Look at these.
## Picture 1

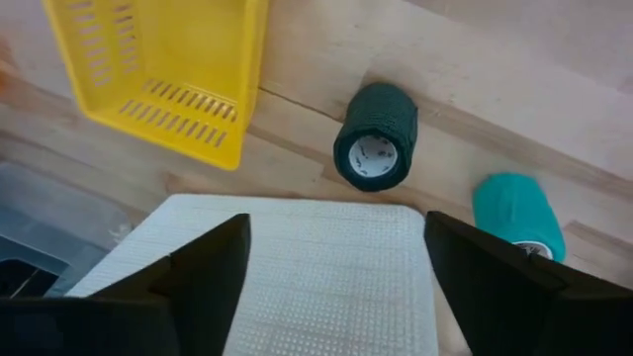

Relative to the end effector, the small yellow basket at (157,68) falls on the left.
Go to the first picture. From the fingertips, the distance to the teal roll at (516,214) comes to 14.9 cm.
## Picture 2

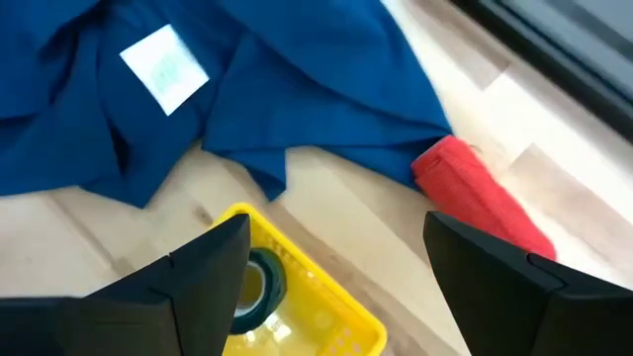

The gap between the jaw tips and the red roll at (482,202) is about 14.1 cm.
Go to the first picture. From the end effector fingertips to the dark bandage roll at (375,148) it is 9.1 cm.
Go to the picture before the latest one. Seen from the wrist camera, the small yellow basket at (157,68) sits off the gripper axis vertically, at 4.7 cm up.
